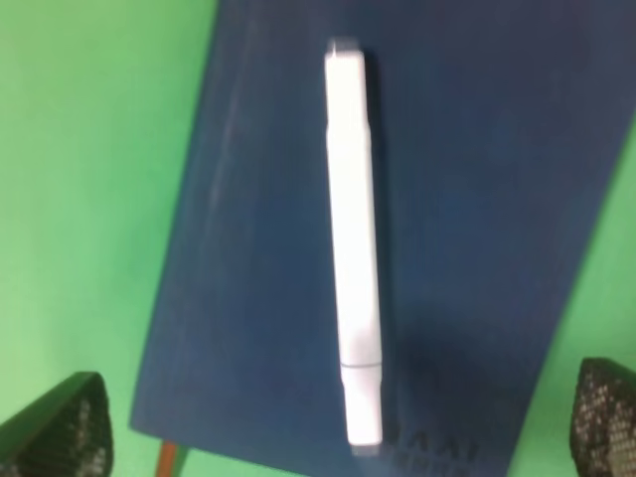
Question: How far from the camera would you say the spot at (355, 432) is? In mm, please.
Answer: Looks like 238 millimeters.

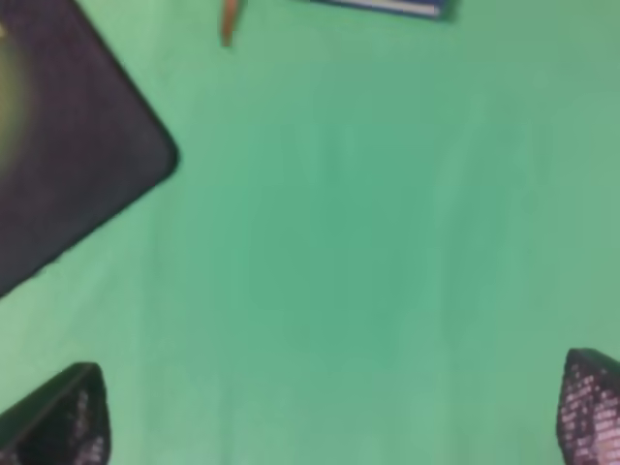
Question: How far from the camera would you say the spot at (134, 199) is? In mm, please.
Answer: Looks like 397 millimeters.

